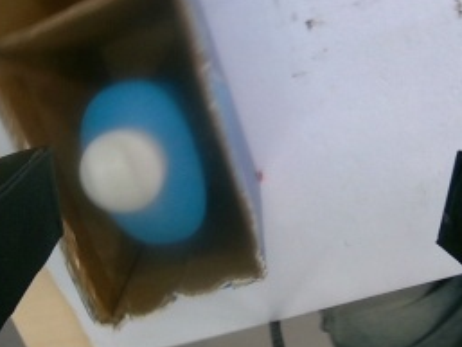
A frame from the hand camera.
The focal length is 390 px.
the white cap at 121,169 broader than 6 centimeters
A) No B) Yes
A

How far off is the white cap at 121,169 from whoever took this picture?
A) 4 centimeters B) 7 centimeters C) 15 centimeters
C

